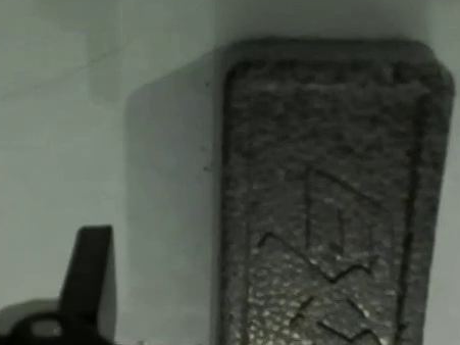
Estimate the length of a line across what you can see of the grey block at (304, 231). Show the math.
Physical span ≈ 4.9 cm
Edge pixels: (222, 230), (434, 233)
Apparent span = √((434 - 222)² + (233 - 230)²) = 212 px
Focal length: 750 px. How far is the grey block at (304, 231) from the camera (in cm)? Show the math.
Distance = focal length × physical span / apparent span = 750 × 4.9 / 212 = 17.3 cm
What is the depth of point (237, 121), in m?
0.168
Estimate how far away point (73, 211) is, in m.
0.210
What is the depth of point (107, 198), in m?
0.208
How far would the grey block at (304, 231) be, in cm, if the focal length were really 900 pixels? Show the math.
Distance = focal length × physical span / apparent span = 900 × 4.9 / 212 = 20.8 cm
